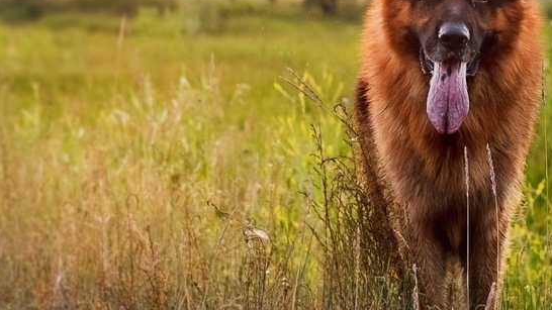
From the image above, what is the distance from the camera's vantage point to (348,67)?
709cm

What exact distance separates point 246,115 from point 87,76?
4.36 meters

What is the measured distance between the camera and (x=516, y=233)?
18.2 ft

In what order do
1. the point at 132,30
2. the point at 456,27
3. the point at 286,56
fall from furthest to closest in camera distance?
the point at 132,30, the point at 286,56, the point at 456,27

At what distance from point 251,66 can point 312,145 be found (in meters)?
0.62

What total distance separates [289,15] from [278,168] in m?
1.51

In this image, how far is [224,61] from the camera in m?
6.08

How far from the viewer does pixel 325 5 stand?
7.58 metres

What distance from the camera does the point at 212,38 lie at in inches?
311

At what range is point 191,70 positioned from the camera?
6453 millimetres

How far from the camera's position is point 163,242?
486 centimetres

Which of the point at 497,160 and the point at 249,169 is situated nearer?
the point at 497,160

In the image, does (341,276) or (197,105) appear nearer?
(341,276)

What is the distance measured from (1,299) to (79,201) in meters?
0.60

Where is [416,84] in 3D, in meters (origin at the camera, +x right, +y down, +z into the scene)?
(0.51, -0.26, 4.09)

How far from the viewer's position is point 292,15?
6457 millimetres

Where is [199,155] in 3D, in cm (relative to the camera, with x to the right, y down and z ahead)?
(-36, 0, 522)

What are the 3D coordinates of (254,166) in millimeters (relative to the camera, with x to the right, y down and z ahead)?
(-99, 49, 5070)

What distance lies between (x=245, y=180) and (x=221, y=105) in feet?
1.65

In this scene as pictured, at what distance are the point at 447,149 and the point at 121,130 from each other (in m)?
2.27

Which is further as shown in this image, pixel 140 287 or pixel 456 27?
pixel 140 287

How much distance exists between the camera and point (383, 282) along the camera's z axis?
4.03 m

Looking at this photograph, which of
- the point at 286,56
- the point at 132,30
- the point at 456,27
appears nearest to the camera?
the point at 456,27
